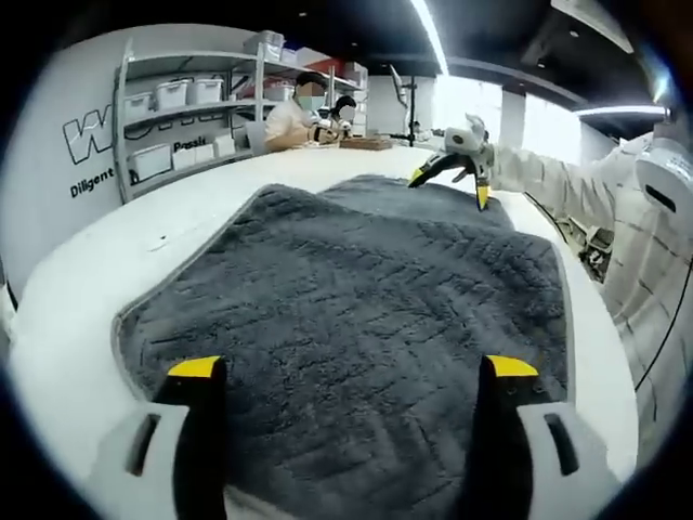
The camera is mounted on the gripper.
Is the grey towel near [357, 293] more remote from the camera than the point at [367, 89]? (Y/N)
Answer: N
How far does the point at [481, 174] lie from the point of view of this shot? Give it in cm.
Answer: approx. 36.0 cm
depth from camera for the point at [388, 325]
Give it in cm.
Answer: approx. 14.1 cm
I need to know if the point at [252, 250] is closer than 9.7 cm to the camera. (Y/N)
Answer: N
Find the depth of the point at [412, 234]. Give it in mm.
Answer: approx. 233 mm
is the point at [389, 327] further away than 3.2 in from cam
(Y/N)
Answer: Y
